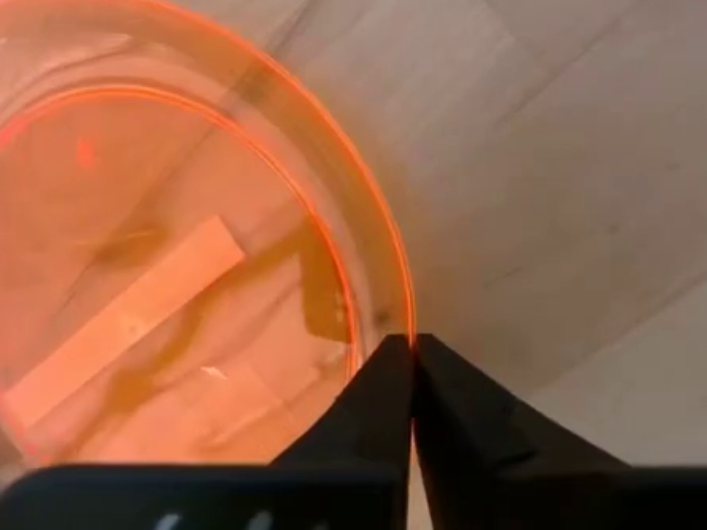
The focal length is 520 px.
> Tell me the distance between the camera and the spot at pixel x=628, y=67.
[A] 14 cm
[B] 9 cm
[C] 33 cm
[D] 22 cm
[B]
> Tell me the distance between the camera and the spot at pixel x=644, y=167.
[A] 2 cm
[B] 4 cm
[C] 1 cm
[D] 9 cm
[D]
> Tell me the distance between the camera and the spot at pixel x=310, y=514.
[A] 3 cm
[B] 7 cm
[A]
